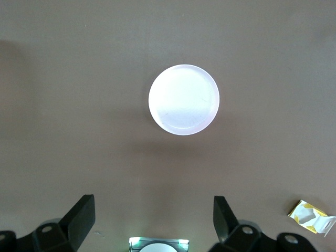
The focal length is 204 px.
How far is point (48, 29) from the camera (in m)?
0.493
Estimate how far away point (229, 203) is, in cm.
62.8
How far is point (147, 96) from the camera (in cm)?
53.9
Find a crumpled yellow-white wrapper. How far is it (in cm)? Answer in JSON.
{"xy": [311, 216], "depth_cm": 61.8}
